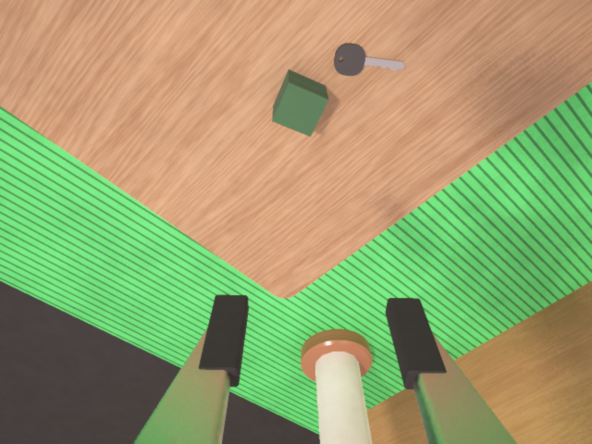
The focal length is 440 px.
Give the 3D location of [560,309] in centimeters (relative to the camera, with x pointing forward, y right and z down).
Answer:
(65.7, 39.4, 13.0)

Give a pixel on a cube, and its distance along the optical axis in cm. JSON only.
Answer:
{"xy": [300, 103], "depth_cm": 34.0}

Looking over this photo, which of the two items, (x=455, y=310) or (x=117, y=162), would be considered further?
(x=455, y=310)

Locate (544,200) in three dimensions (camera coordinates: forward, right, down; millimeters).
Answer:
(439, 248, -22)

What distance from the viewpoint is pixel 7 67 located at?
0.352 meters

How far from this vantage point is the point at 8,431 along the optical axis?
1826mm

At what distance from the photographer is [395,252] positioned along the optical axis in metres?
0.474

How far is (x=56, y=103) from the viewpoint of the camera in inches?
14.54

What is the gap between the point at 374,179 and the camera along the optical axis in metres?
0.420

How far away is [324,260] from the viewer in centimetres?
47.7

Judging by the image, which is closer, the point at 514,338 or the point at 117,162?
the point at 117,162

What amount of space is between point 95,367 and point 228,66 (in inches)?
61.21

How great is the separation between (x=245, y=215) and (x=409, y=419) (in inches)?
20.50

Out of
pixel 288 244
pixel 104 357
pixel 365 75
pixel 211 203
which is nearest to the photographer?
pixel 365 75

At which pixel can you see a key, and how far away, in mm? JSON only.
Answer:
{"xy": [359, 60], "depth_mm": 351}

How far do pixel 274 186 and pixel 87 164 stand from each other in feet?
0.565

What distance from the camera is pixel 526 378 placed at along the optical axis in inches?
25.08

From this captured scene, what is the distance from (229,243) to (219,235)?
0.048ft

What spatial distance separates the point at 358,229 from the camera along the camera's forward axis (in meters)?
0.454
